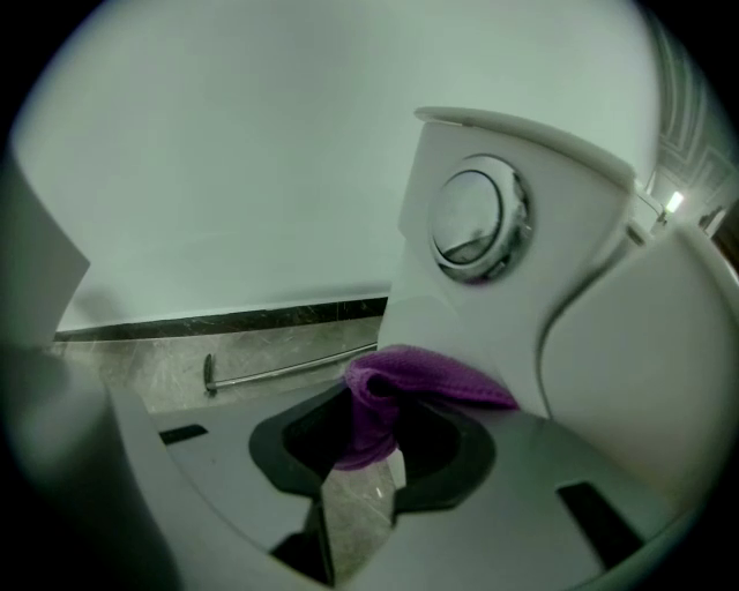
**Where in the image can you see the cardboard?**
I don't see any cardboard in this image.

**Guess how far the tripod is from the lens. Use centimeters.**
I can't answer that: there isn't a tripod in the photo.

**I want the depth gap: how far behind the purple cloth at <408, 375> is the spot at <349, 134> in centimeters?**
Roughly 15.6 centimeters

